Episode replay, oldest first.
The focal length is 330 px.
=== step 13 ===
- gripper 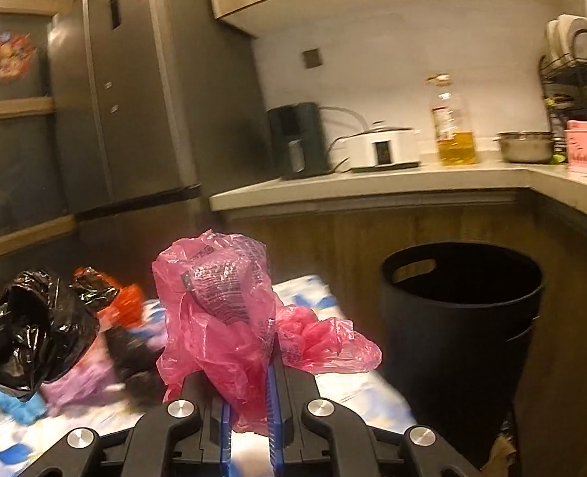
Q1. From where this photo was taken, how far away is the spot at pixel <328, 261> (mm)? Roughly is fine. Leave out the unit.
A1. 995

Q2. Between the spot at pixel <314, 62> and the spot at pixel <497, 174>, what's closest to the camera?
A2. spot at pixel <497, 174>

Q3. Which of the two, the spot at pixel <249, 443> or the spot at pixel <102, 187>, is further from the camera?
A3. spot at pixel <102, 187>

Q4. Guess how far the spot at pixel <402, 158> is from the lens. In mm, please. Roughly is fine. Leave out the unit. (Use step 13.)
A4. 1070

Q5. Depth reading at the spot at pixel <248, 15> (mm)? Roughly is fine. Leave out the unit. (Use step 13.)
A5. 1143

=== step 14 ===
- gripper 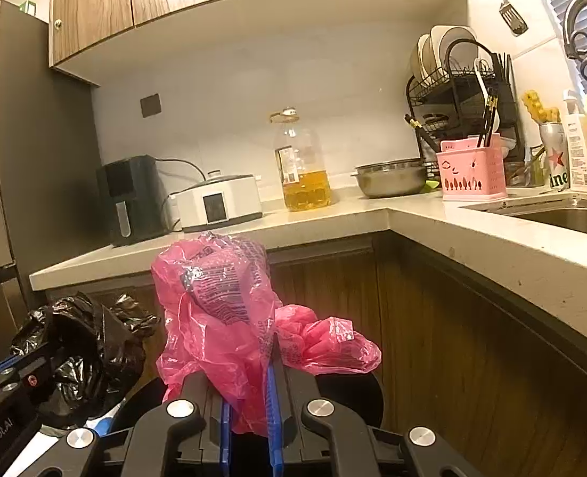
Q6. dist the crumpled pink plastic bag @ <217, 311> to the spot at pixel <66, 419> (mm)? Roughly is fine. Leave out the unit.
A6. 94

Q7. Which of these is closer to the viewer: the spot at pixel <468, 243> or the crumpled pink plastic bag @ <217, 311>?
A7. crumpled pink plastic bag @ <217, 311>

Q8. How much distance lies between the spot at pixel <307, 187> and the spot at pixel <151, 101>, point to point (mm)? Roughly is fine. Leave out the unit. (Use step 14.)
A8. 777

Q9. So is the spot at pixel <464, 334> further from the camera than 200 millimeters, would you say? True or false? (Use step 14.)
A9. true

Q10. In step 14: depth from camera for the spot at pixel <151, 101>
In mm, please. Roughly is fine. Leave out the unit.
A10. 1213

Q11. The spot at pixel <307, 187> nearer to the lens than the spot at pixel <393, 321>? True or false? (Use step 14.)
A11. false

